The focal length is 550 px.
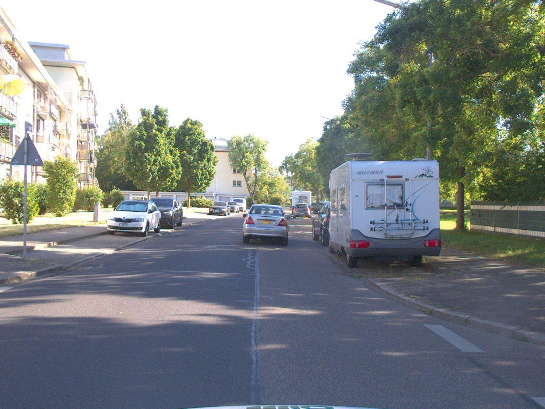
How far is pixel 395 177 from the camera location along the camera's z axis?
13.5 metres

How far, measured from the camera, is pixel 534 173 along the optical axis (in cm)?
2315

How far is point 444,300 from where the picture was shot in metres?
8.98

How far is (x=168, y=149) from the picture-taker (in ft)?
205

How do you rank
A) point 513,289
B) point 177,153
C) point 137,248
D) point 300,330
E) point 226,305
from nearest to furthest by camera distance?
1. point 300,330
2. point 226,305
3. point 513,289
4. point 137,248
5. point 177,153

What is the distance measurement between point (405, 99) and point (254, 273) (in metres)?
8.40

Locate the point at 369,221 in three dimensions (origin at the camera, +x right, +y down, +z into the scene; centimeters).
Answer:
(236, 40, 1352)

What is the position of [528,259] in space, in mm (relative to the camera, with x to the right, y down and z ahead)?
(6473, 1336, 14047)

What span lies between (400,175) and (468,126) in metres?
5.62

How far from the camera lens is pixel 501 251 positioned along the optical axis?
52.3 feet

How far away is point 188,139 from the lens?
70842 mm

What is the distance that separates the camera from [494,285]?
33.7ft

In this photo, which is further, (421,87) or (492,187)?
(492,187)

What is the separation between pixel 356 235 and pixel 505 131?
7652 mm

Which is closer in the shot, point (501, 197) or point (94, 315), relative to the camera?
point (94, 315)

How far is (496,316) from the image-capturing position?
775cm

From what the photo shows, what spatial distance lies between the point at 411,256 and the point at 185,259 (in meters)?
5.76

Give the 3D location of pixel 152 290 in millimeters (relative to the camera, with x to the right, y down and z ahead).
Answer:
(-2028, 1378, 9248)

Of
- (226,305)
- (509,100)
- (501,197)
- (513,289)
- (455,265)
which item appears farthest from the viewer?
(501,197)

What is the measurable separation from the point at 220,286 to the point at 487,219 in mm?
21760

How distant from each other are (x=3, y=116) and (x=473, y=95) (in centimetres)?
2871

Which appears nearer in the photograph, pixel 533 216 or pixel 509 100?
pixel 509 100

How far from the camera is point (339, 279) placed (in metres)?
11.8
